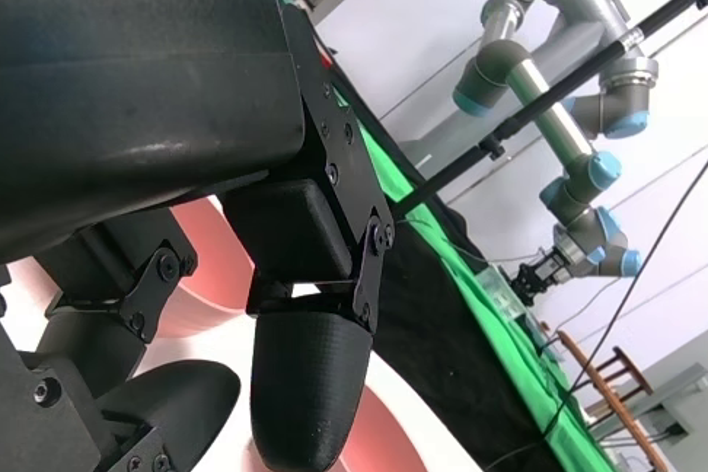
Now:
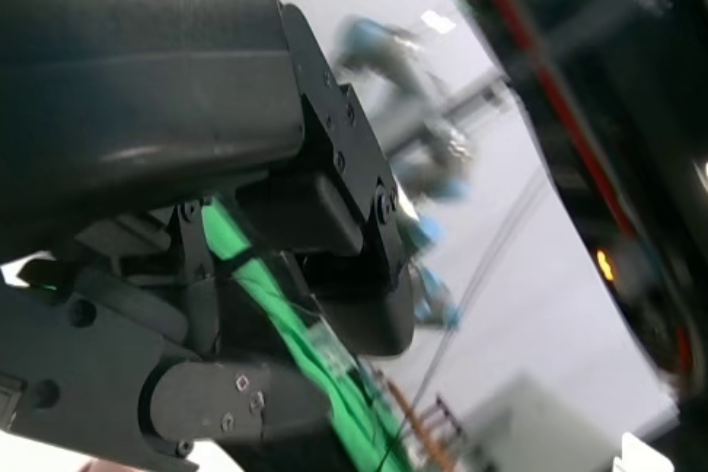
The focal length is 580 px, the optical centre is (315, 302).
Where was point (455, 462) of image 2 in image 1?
[634, 418]
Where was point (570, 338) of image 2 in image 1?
out of view
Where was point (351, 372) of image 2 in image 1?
[519, 319]
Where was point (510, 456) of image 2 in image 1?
[700, 417]
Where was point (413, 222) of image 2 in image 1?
[590, 157]
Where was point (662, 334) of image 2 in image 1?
out of view
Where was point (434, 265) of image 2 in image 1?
[608, 210]
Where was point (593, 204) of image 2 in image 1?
out of view
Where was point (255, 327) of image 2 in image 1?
[426, 269]
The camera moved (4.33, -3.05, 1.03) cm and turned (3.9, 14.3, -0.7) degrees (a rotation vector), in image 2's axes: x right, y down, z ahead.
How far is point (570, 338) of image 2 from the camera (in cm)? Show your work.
Same point in image 1: out of view, so can't triangulate
Estimated depth ≈ 238.3 cm
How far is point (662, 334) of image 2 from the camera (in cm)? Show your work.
Same point in image 1: out of view, so can't triangulate
Estimated depth ≈ 359.3 cm
